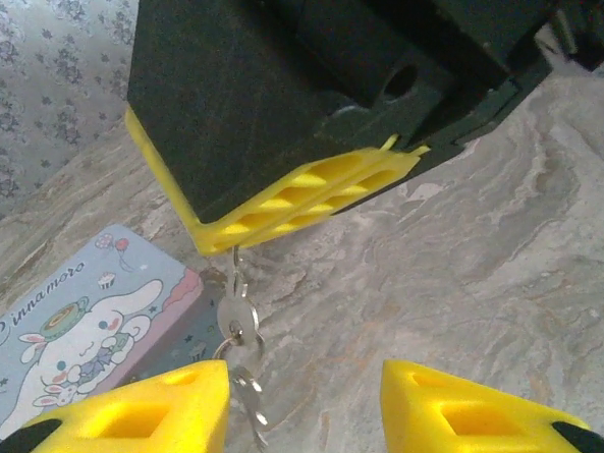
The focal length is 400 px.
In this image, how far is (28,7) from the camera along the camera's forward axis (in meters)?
0.513

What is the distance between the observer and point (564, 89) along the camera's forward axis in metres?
0.452

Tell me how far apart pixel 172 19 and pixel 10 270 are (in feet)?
1.627

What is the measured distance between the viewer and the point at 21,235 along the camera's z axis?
48.7 centimetres

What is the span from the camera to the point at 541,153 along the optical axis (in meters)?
0.394

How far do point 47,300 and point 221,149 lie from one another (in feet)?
0.987

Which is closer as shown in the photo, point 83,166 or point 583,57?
point 583,57

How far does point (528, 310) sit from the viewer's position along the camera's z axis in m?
0.293

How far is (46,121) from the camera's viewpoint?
0.554 m

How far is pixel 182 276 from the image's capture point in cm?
28.7

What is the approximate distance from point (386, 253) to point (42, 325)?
0.276 m

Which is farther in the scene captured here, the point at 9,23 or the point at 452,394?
the point at 9,23

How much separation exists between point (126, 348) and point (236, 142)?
0.779ft

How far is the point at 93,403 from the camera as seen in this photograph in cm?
6.9

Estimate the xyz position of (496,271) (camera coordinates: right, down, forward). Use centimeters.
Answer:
(15.6, 3.6, 32.0)

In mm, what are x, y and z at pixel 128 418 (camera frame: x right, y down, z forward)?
(-32, 35, 71)

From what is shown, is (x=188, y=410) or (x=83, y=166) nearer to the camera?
(x=188, y=410)

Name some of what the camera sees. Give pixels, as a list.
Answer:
- dangling keys (239,329)
